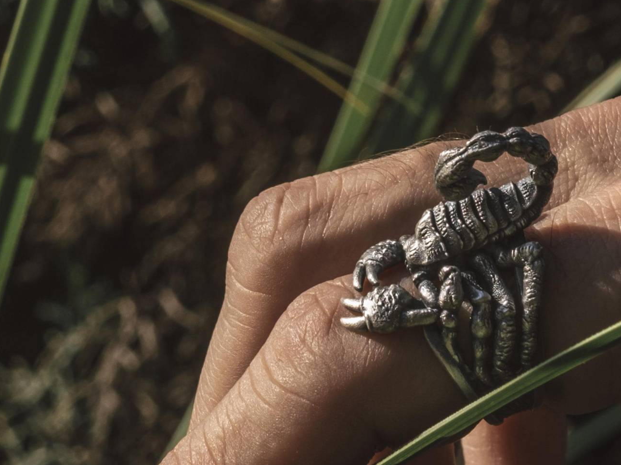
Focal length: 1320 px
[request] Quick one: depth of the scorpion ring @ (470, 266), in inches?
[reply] 6.5 inches
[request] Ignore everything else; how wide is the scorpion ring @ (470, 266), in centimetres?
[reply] 2.1 centimetres
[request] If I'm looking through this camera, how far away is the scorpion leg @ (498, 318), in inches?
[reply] 6.3 inches
